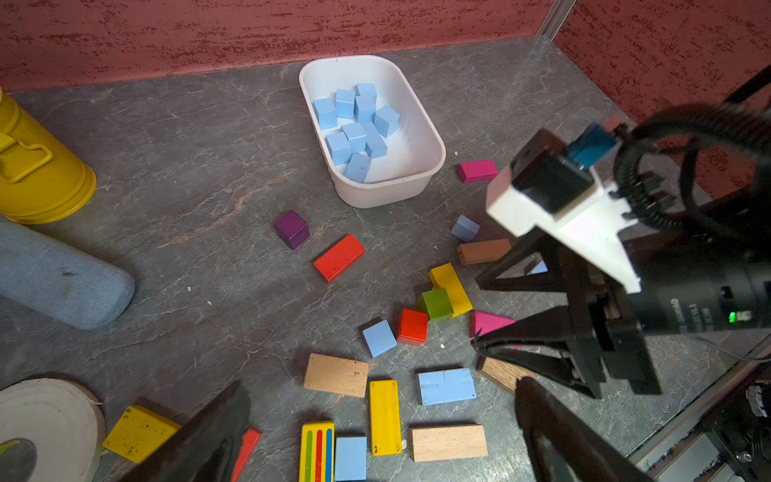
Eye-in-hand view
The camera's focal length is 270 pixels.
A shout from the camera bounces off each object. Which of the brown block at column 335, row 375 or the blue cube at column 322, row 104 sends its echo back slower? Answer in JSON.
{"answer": "the blue cube"}

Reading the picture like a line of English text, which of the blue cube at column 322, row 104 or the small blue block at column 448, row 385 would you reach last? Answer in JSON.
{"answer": "the small blue block"}

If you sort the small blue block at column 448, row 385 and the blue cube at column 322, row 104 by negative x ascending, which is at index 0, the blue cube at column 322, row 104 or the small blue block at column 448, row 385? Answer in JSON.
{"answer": "the small blue block"}

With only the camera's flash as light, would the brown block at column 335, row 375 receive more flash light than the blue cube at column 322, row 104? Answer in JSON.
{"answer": "yes"}

